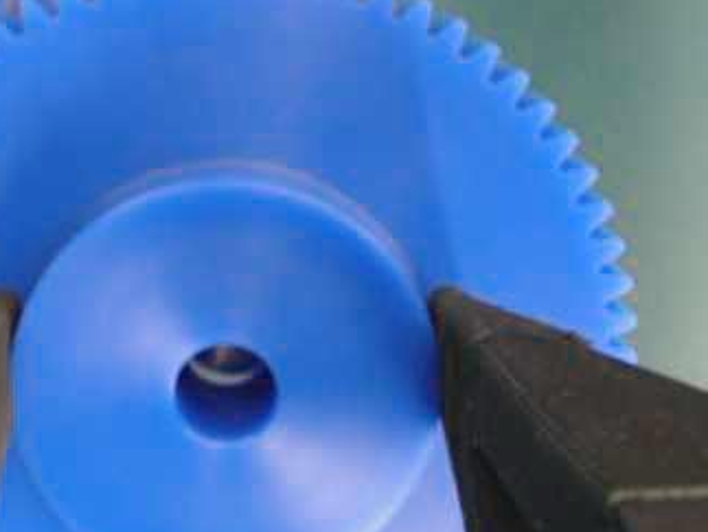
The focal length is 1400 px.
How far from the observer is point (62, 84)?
0.515 feet

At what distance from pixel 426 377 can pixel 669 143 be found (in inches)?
4.79

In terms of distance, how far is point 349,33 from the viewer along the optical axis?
157 millimetres

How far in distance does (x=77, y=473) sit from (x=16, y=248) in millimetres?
28

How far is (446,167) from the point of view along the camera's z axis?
6.37 inches

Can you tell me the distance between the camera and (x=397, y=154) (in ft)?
0.528

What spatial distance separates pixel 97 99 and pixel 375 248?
36 millimetres

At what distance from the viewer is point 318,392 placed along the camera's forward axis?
0.513ft

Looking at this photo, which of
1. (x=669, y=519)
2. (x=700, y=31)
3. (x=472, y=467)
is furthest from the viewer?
(x=700, y=31)

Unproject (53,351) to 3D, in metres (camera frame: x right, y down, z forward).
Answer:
(-0.033, 0.009, 0.153)

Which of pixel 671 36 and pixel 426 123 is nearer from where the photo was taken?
pixel 426 123

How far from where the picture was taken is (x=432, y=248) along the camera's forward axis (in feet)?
0.539

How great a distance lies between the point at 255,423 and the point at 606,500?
65 mm

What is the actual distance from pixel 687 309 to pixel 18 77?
159 mm

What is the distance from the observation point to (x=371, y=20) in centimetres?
15.7

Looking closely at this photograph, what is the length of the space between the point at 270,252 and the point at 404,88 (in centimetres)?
2.5

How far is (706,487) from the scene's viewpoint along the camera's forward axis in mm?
103

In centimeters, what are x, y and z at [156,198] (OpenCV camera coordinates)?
(-2.1, -0.7, 14.9)

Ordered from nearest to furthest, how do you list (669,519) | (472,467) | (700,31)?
(669,519)
(472,467)
(700,31)

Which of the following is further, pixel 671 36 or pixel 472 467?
pixel 671 36

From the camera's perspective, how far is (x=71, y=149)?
0.159 m

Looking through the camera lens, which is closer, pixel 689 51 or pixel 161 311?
pixel 161 311

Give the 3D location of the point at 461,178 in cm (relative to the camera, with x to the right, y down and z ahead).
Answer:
(1.2, -1.0, 16.2)
